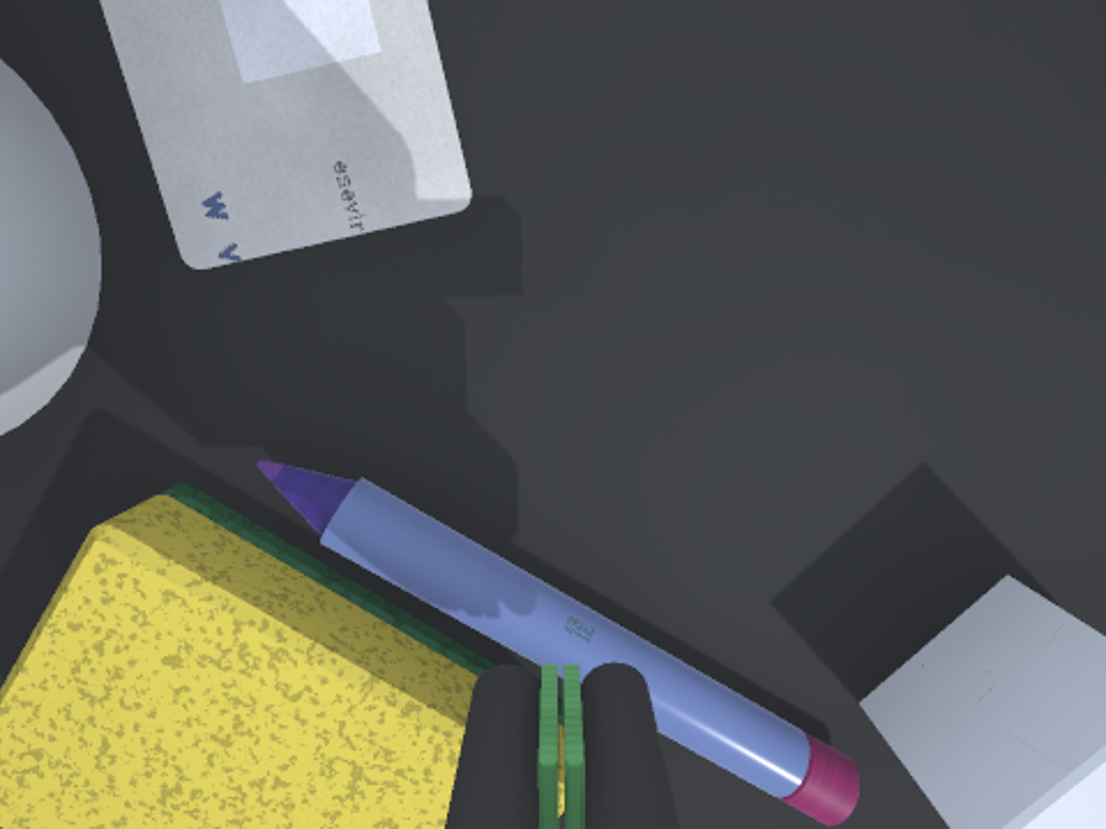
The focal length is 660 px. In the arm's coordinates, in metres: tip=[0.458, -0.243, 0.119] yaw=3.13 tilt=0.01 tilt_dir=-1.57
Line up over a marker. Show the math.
Marker: pixel (567, 636)
Spot straight below the gripper: (560, 638)
Offset right in the picture ≈ 0.001 m
Offset up in the picture ≈ 0.000 m
Picture right, in the arm's axes = (cos(yaw), sin(yaw)) = (cos(3.13), sin(3.13)) = (-1.000, 0.012)
Picture up, in the arm's axes = (-sin(yaw), cos(yaw)) = (-0.012, -1.000)
Move = offset right × picture right + offset up × picture up = 0.001 × (-1.000, 0.012) + 0.000 × (-0.012, -1.000) = (-0.001, 0.000) m
New position = tip + move = (0.458, -0.243) + (-0.001, 0.000) = (0.457, -0.243) m
Distance to move = √((-0.001)² + 0.000²) = 0.001 m
Lined up already (within 0.02 m)? 0.001 < 0.02, so yes
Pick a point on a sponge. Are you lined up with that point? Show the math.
Sponge: pixel (220, 691)
Spot straight below the gripper: (560, 638)
Offset right in the picture ≈ -0.056 m
Offset up in the picture ≈ -0.002 m
Picture right, in the arm's axes = (cos(yaw), sin(yaw)) = (cos(3.13), sin(3.13)) = (-1.000, 0.012)
Picture up, in the arm's axes = (-sin(yaw), cos(yaw)) = (-0.012, -1.000)
Move = offset right × picture right + offset up × picture up = -0.056 × (-1.000, 0.012) + (-0.002) × (-0.012, -1.000) = (0.056, 0.001) m
New position = tip + move = (0.458, -0.243) + (0.056, 0.001) = (0.514, -0.242) m
Distance to move = √(0.056² + 0.001²) = 0.056 m
Lined up (within 0.02 m)? 0.056 ≥ 0.02, so no
